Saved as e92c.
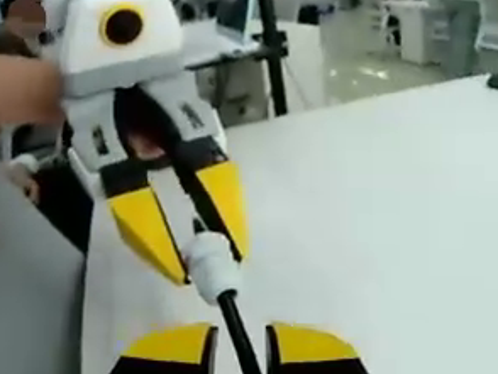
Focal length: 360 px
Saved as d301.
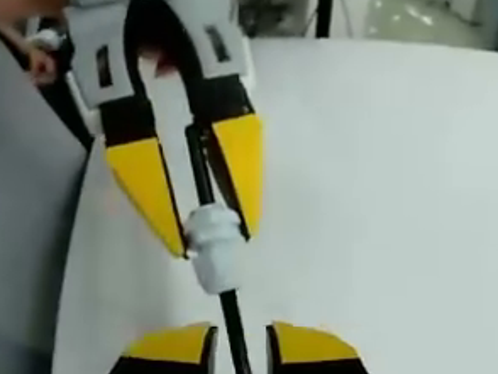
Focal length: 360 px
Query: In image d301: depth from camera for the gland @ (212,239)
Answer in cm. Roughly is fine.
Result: About 12 cm.
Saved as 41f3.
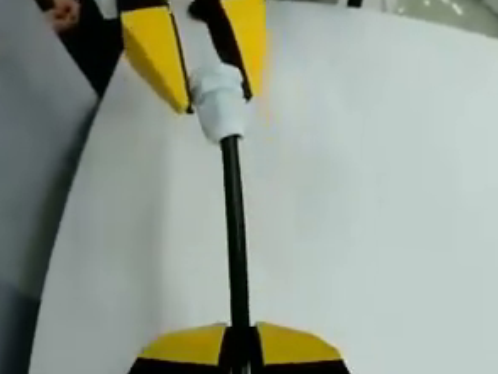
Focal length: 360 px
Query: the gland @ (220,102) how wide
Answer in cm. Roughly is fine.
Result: About 2 cm.
